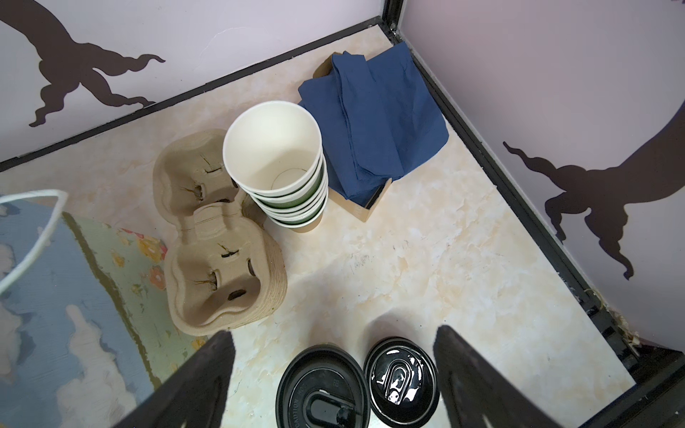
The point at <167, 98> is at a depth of 50.0 cm.
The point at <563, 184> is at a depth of 38.1 cm.
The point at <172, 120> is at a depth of 46.0 cm.
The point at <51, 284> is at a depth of 19.1 cm.
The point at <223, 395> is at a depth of 8.7 cm.
